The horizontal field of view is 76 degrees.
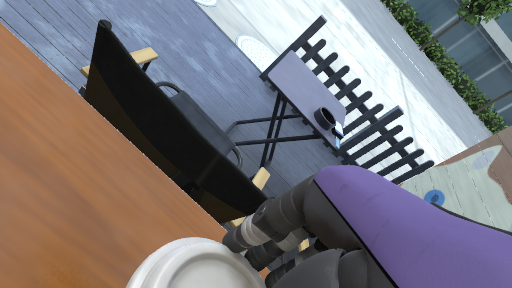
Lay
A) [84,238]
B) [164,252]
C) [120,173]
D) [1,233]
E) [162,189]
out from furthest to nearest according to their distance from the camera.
[162,189] > [120,173] > [84,238] > [1,233] > [164,252]

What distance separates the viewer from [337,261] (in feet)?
0.264

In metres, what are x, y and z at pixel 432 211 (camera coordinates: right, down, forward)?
(0.043, 0.016, 0.080)

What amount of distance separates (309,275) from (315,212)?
0.032 metres

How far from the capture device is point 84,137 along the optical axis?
350 millimetres

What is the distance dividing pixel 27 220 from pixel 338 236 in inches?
11.06

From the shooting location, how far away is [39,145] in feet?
1.029

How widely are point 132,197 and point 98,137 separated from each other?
78mm

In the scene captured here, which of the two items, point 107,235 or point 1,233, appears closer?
point 1,233

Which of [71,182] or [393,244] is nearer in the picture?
[393,244]

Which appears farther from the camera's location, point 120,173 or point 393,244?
point 120,173

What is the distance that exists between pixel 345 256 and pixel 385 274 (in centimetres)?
1.7

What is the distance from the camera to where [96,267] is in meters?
0.288

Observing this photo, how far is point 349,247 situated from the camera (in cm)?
8.7

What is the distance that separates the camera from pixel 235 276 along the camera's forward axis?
0.183 metres

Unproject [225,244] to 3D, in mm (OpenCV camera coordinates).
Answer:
(-17, 57, 186)

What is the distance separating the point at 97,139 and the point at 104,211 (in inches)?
3.34

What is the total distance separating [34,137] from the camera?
1.032 feet

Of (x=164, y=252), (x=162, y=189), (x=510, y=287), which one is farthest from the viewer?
(x=162, y=189)

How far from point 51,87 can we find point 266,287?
1.043 feet

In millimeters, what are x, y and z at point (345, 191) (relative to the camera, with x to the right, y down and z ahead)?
(28, 15, 103)

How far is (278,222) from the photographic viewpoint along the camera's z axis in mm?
150

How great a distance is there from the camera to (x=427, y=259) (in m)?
0.063
